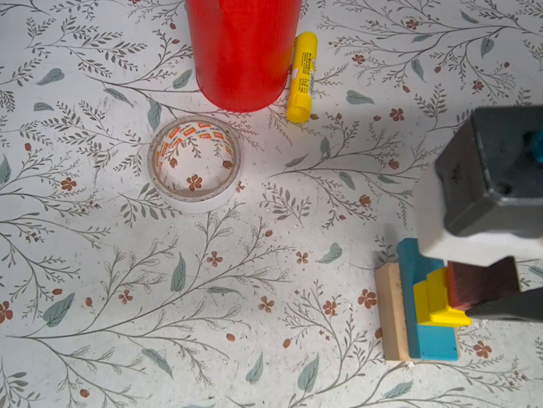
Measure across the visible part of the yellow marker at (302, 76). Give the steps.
True size ≈ 10.2 cm
Edges: (297, 124), (307, 32)
Size in pixels = sqrt((307 - 297)^2 + (124 - 32)^2) = 93 px
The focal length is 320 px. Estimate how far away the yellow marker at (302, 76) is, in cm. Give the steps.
Distance from the camera = focal length * true size / size in pixels = 320 * 10.2 / 93 = 35.1 cm
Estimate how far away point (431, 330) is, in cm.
24.2
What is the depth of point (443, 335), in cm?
24.1
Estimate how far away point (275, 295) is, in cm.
29.4
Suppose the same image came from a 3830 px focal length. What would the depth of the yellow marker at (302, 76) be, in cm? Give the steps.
Distance from the camera = focal length * true size / size in pixels = 3830 * 10.2 / 93 = 420.1 cm
